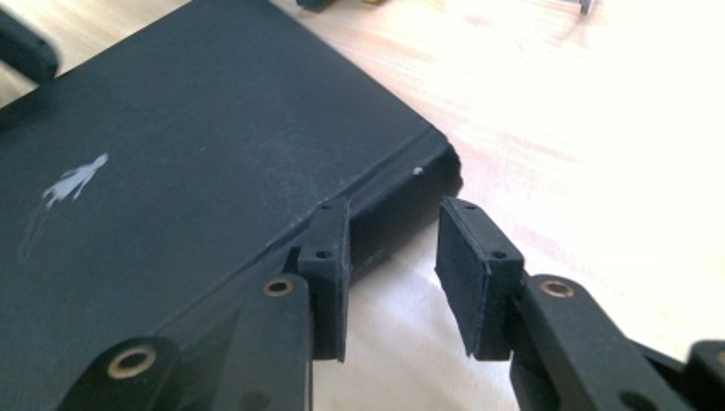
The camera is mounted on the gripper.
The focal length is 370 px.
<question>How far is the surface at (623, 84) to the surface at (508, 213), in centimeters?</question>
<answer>~8.6 centimeters</answer>
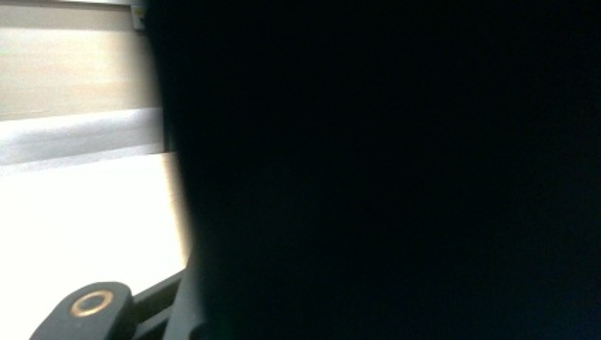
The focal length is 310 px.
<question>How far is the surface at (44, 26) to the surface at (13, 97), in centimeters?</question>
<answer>~29.7 centimeters</answer>
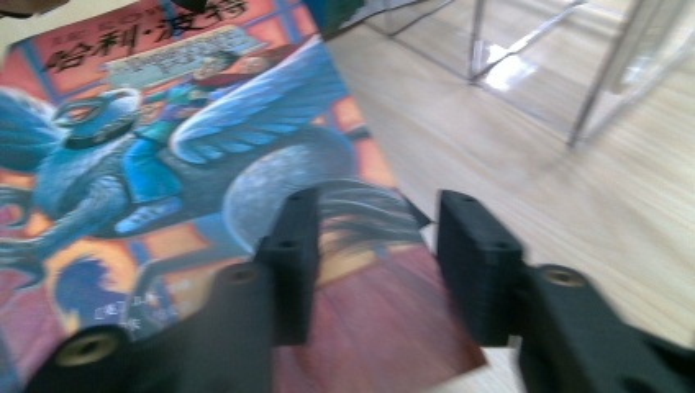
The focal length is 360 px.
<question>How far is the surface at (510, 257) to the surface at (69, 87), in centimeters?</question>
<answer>~19.8 centimeters</answer>
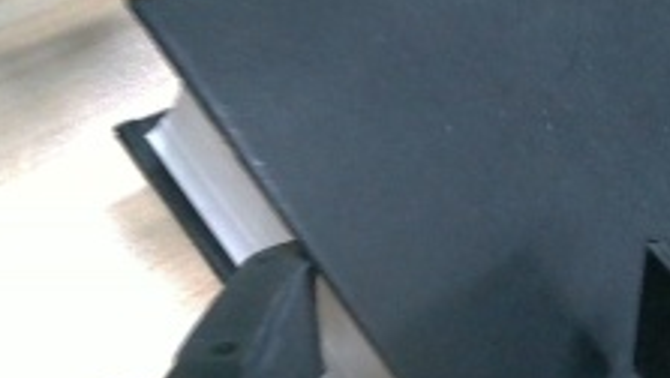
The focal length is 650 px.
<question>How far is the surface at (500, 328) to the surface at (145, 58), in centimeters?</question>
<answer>~9.3 centimeters</answer>
